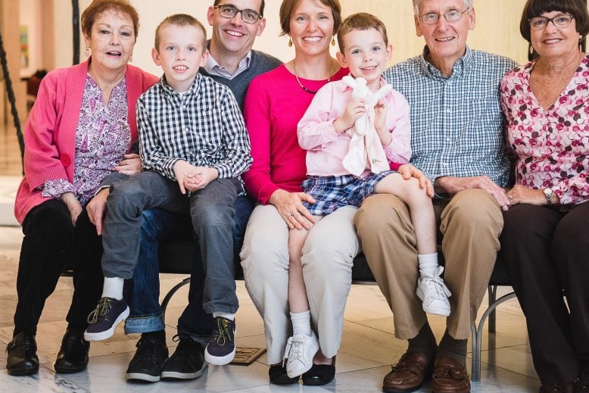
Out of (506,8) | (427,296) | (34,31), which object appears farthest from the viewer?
(34,31)

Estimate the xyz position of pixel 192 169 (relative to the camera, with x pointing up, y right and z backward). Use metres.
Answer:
(0.09, -0.35, -3.02)

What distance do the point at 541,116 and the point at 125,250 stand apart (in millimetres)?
1475

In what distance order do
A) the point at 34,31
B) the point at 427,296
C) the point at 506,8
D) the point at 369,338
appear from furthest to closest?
the point at 34,31
the point at 506,8
the point at 369,338
the point at 427,296

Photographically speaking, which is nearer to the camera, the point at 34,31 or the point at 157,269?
the point at 157,269

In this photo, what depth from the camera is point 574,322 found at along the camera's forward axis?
275 cm

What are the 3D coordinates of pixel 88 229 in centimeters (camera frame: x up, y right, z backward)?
(-12, -73, -313)

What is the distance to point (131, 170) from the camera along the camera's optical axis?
3.22m

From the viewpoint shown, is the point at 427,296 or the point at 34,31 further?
the point at 34,31

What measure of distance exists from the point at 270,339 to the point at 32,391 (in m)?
0.79

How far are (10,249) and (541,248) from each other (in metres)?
3.77

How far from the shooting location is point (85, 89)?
3334 millimetres

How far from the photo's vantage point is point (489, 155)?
319 centimetres

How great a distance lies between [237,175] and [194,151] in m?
0.18

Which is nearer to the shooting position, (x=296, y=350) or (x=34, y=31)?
(x=296, y=350)

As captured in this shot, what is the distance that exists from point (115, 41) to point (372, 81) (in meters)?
0.97

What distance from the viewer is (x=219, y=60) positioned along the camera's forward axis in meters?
3.57

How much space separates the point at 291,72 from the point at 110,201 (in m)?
0.83

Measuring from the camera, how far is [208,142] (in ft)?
10.3

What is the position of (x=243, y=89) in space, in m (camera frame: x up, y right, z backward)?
(0.42, -0.20, -3.50)

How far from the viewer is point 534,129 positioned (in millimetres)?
2990

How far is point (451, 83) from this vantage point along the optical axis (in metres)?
3.21

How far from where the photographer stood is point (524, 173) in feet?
10.1
